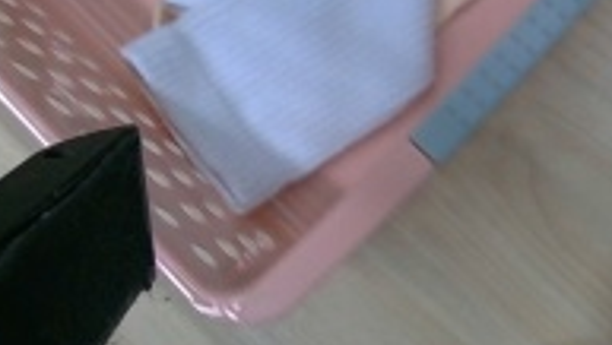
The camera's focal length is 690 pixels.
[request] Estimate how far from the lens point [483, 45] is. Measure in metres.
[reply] 0.240 m
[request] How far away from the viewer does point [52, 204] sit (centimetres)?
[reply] 7.4 cm
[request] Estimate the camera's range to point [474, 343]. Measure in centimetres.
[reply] 24.0 cm
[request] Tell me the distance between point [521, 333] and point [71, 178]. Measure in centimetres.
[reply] 19.5 cm
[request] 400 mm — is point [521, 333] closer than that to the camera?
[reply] yes
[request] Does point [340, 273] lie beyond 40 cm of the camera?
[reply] no
